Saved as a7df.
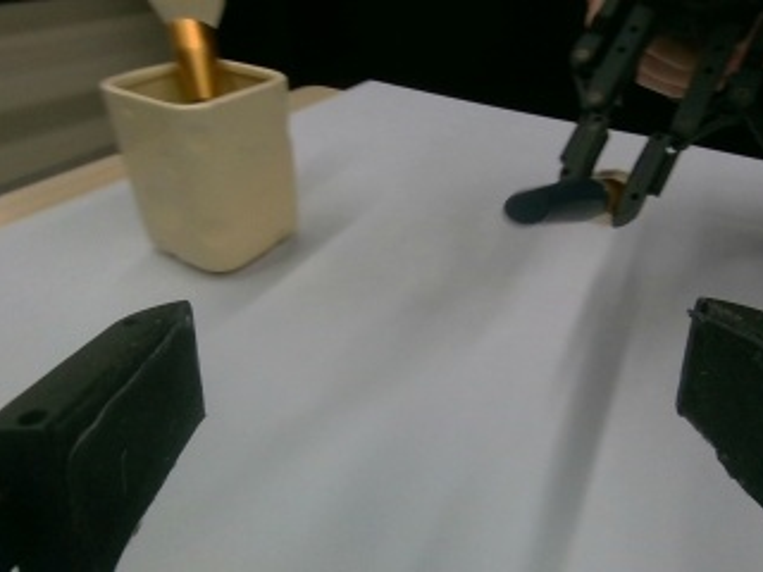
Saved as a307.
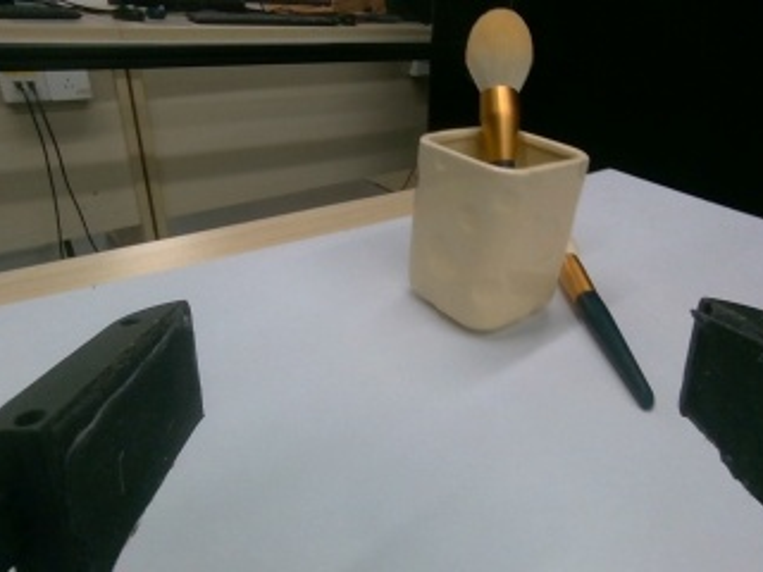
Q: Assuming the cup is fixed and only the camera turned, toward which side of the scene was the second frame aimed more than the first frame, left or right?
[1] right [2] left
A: [2] left
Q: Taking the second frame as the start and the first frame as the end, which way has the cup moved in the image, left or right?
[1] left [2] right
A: [1] left
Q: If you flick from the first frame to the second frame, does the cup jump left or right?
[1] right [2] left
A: [1] right
